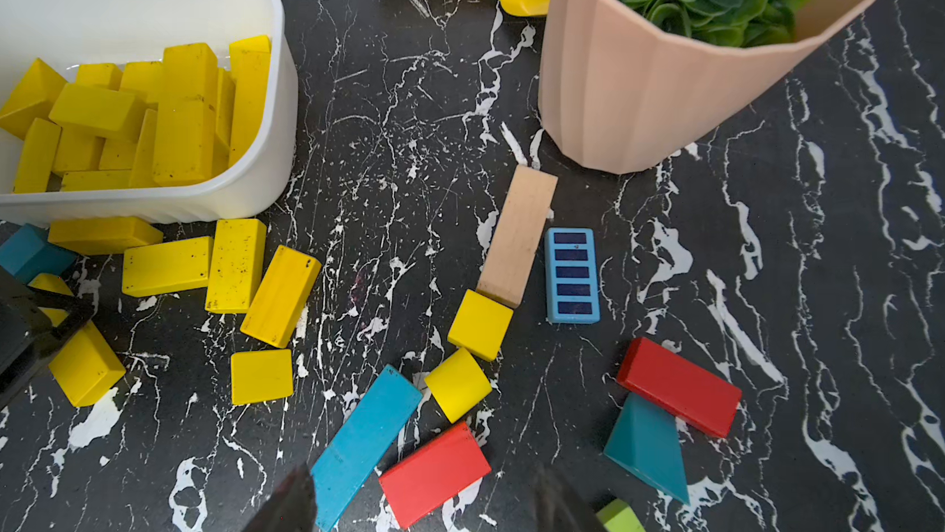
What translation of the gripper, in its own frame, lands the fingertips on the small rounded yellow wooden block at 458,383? right: 1.7 cm, down: 6.4 cm and forward: 10.5 cm
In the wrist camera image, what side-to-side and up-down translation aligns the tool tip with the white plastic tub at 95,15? left: 25.3 cm and up: 12.1 cm
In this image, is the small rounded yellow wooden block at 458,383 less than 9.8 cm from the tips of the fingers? no
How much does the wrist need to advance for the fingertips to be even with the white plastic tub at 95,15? 27.1 cm
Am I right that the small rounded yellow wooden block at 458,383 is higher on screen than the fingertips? yes
